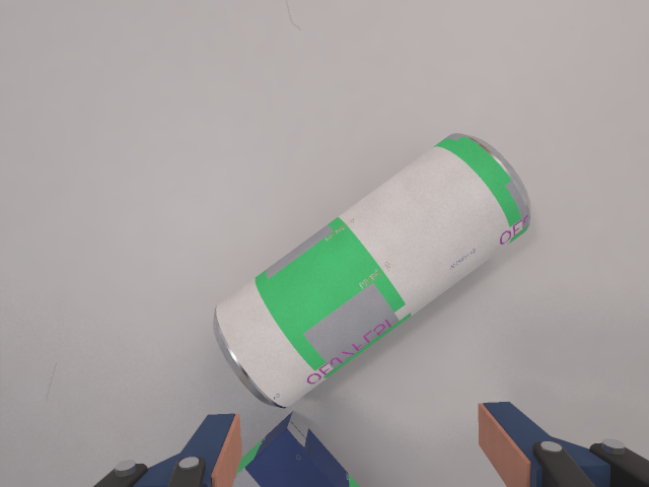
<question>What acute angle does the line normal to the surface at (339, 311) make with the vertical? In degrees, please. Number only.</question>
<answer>12</answer>
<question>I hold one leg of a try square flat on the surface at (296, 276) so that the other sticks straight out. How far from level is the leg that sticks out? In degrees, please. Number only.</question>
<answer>55</answer>
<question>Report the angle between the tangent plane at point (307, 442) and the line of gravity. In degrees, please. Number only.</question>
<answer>0</answer>
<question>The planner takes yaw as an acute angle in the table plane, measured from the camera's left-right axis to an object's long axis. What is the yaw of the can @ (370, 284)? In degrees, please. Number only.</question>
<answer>36</answer>
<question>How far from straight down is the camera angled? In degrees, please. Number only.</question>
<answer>4</answer>
